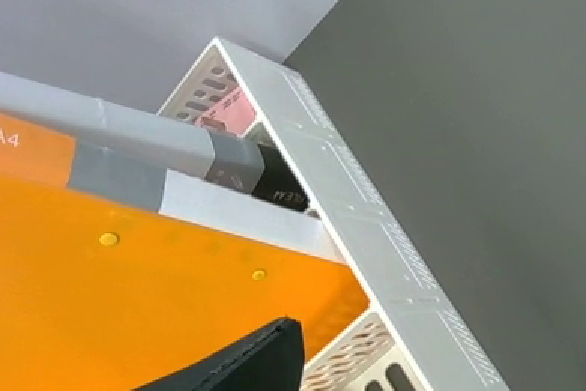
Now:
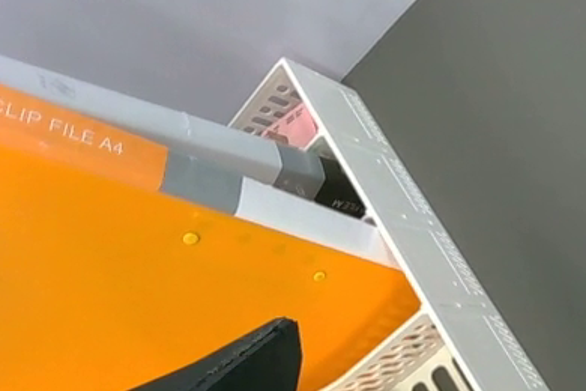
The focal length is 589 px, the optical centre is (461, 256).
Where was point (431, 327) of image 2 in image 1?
[382, 324]
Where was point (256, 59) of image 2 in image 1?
[187, 38]
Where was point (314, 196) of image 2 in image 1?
[253, 187]
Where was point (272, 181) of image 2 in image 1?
[204, 173]
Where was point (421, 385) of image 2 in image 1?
[375, 384]
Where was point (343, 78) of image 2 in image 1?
[285, 59]
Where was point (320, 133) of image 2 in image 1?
[259, 119]
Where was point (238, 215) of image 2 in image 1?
[162, 212]
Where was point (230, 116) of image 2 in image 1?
[161, 101]
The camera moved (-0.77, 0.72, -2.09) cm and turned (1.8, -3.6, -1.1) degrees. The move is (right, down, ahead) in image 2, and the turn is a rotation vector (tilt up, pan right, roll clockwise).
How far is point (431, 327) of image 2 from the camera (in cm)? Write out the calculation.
In image 1: (382, 324)
Lens distortion: small
Corrected for the turn = (382, 324) rotated by (-1.8, 3.6, 1.1) degrees = (418, 341)
Parallax in y = 341 - 327 = 14 px
Pixels from centre = 341 - 256 = 85 px
Depth = (focal length * move down - pixels from centre * move ahead) / parallax = (589 * 0.72 - 85 * (-2.09)) / 14 = (424.08 - (-177.65)) / 14 = 601.73 / 14 = 43.0 cm
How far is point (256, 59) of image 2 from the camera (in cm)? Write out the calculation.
In image 1: (187, 38)
Lens distortion: small
Corrected for the turn = (187, 38) rotated by (-1.8, 3.6, 1.1) degrees = (237, 60)
Parallax in x = 237 - 256 = -19 px
Pixels from centre = 237 - 461 = -224 px
Depth = (focal length * move right - pixels from centre * move ahead) / parallax = (589 * (-0.77) - (-224) * (-2.09)) / (-19) = (-453.53 - 468.16) / (-19) = -921.69 / (-19) = 48.5 cm
